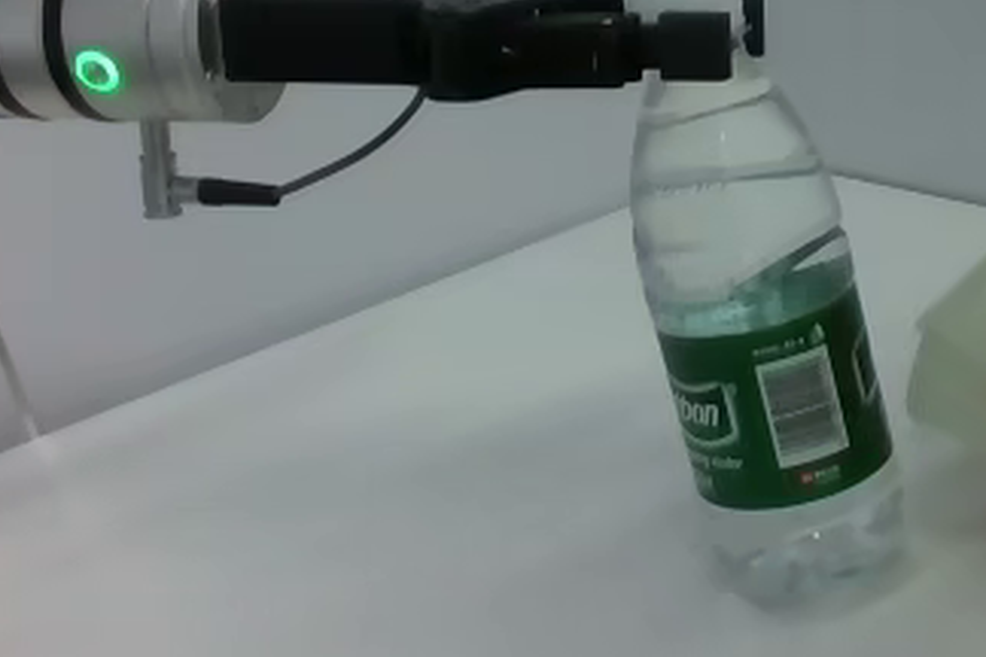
Let's figure out how wide the bottle at (737, 211) is.
A: 9.3 cm B: 5.8 cm C: 3.6 cm D: 14.8 cm
B: 5.8 cm

Report the longest visible dimension of the bottle at (737, 211).
A: 37.4 cm B: 24.1 cm C: 10.1 cm D: 15.6 cm
D: 15.6 cm

How far back from the lens is the bottle at (737, 211)?
A: 24.1 cm B: 50.5 cm
B: 50.5 cm

